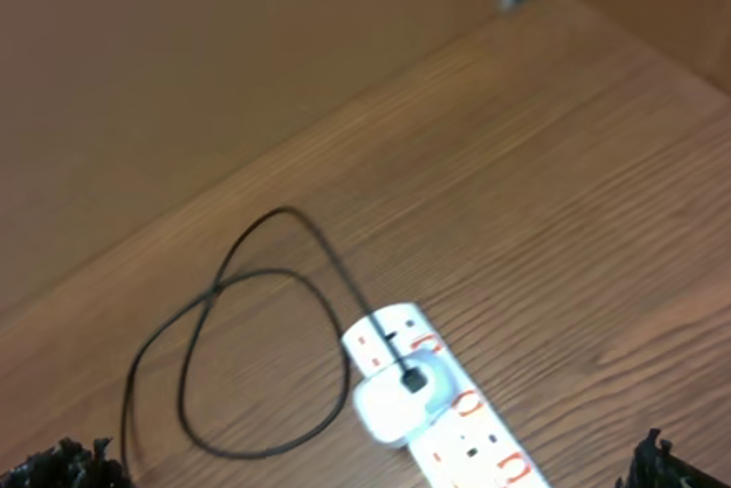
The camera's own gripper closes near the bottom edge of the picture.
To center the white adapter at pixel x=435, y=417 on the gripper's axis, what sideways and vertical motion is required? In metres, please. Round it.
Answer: The gripper should go 0.05 meters right and 0.18 meters down.
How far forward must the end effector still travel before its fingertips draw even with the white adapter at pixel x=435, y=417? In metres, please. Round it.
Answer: 0.24 meters from the fingertips.
